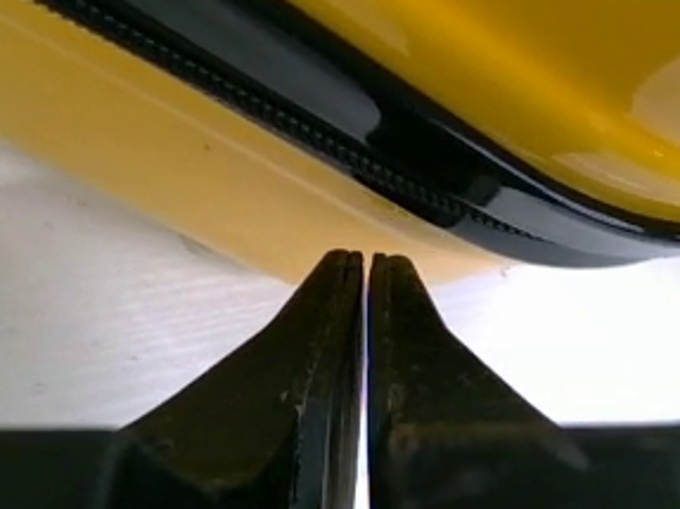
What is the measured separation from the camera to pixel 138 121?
0.173 meters

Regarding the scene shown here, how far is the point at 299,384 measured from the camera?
0.303 ft

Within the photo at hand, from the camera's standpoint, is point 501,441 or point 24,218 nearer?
point 501,441

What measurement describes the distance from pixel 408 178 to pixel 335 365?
0.154 ft

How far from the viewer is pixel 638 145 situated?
0.386 feet

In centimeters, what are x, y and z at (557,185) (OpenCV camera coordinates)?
(3.1, -1.0, 13.1)

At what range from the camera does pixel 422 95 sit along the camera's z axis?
0.123 meters

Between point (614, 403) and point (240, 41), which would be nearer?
point (240, 41)

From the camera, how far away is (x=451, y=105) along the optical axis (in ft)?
0.402

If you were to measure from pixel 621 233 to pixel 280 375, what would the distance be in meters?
0.065

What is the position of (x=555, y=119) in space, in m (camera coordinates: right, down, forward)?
(0.027, -0.017, 0.115)

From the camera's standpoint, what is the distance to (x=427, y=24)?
11.2 cm

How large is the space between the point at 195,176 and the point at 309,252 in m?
0.031

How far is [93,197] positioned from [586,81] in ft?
0.473

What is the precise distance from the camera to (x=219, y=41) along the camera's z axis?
0.402 ft

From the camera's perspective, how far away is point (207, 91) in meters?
0.138

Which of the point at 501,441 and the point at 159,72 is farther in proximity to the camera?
the point at 159,72

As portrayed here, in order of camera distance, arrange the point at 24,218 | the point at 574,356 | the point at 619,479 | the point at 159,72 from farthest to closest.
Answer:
the point at 574,356 → the point at 24,218 → the point at 159,72 → the point at 619,479

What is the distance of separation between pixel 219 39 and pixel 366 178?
0.108 ft

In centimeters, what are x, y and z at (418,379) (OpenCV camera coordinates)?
(0.8, 1.2, 9.2)

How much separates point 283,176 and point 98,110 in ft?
0.123

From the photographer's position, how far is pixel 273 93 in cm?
13.0

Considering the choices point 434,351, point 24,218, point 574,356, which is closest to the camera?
point 434,351
